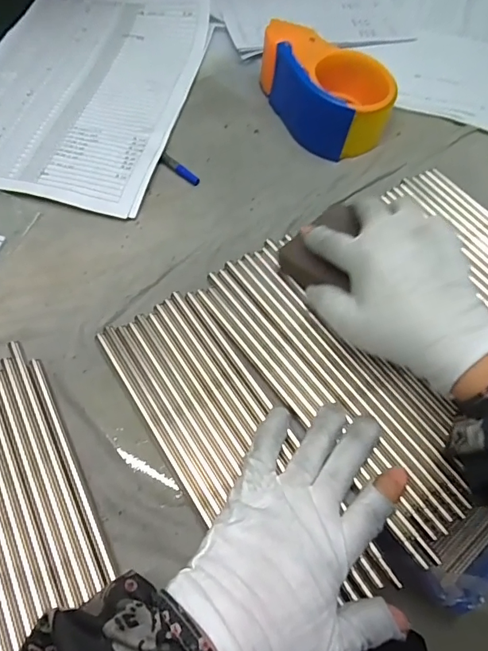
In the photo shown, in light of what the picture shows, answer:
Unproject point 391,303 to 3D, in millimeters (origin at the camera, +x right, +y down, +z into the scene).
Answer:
(85, -12, 258)

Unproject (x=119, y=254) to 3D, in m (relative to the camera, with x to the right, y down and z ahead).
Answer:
(-0.101, -0.058, 0.362)

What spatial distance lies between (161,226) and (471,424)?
0.273m

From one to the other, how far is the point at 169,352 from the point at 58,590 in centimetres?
15.5

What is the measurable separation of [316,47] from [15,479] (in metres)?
0.426

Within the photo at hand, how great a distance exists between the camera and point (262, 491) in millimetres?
257

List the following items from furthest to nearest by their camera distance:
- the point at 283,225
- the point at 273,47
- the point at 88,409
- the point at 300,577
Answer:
the point at 273,47 → the point at 283,225 → the point at 88,409 → the point at 300,577

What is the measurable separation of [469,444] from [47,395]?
265 millimetres

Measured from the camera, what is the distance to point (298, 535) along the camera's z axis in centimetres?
23.8

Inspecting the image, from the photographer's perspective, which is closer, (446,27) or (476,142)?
(476,142)

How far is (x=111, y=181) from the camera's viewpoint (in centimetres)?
38.7

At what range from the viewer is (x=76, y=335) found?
1.063 ft

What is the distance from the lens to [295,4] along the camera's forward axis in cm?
52.6

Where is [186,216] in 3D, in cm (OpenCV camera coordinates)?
(-4.9, -9.4, 38.2)

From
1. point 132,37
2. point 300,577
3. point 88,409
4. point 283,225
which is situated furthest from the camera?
point 132,37

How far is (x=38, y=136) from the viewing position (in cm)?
40.8

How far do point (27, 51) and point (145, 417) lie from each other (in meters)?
0.428

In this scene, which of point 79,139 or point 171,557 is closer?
point 171,557

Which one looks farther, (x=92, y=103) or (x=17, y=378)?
(x=92, y=103)

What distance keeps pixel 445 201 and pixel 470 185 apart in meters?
0.038

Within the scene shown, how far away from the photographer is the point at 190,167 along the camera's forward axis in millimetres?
408

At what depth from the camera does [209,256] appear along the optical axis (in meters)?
0.361

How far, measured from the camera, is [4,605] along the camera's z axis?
0.247m
